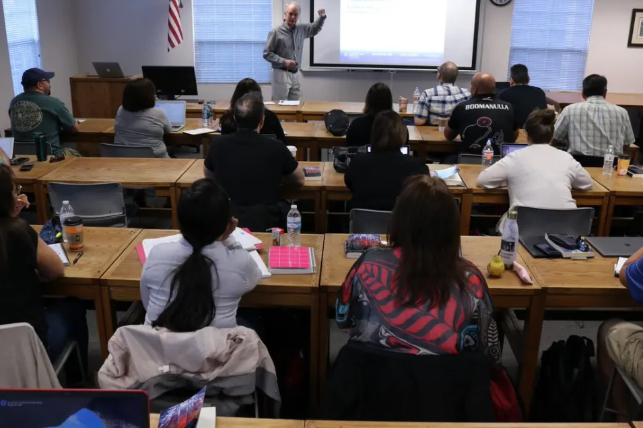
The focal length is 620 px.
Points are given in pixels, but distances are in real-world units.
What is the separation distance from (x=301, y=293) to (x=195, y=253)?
1.94 ft

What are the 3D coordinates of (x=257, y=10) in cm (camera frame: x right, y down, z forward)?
(-91, -289, 878)

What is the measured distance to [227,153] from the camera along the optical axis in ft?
11.6

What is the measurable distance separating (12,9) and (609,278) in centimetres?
736

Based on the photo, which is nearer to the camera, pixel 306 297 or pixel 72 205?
pixel 306 297

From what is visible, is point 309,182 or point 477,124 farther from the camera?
point 477,124

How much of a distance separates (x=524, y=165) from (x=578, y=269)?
114cm

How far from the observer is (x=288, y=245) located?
2857mm

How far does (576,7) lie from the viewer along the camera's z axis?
870cm

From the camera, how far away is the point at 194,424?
1.55 m

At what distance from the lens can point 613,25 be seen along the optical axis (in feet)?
28.6

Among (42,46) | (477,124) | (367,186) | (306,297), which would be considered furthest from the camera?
(42,46)

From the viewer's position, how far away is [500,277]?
2583 millimetres

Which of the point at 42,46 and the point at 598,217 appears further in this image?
the point at 42,46

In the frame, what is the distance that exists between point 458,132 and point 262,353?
11.9 feet

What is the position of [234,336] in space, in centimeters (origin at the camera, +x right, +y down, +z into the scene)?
(-28, 40, 199)

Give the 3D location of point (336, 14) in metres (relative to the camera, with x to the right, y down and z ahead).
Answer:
(0.22, -2.77, 8.56)

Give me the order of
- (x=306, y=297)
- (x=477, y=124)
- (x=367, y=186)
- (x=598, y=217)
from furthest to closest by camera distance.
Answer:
(x=477, y=124) > (x=598, y=217) > (x=367, y=186) > (x=306, y=297)

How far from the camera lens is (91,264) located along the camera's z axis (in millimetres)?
2683

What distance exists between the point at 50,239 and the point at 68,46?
6.86 m

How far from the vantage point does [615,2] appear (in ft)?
28.2

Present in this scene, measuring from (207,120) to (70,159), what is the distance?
164cm

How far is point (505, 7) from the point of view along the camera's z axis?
340 inches
